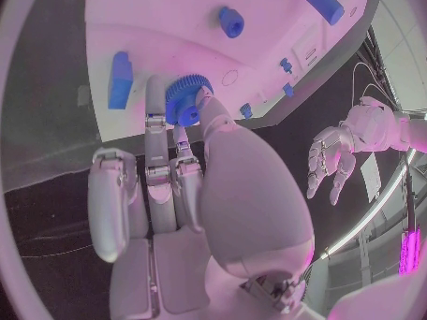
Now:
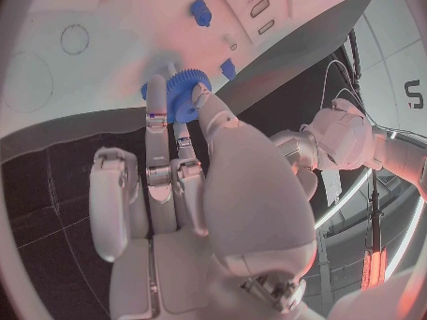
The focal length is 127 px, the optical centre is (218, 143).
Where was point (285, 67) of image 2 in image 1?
[320, 77]
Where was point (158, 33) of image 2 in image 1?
[263, 75]
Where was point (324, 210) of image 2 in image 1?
[365, 209]
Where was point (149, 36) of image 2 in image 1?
[259, 77]
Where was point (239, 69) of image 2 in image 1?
[291, 87]
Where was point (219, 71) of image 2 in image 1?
[281, 91]
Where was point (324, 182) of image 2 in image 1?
[363, 176]
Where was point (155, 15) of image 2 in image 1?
[266, 67]
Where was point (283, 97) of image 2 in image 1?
[319, 101]
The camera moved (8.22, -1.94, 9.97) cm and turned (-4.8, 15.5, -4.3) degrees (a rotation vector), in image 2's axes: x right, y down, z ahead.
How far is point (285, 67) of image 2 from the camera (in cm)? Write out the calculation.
Match in image 1: (320, 77)
Lens distortion: too large to triangulate
Estimated depth: about 34.6 cm
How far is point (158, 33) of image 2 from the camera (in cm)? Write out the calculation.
Match in image 1: (263, 75)
Lens distortion: too large to triangulate
Estimated depth: about 9.1 cm
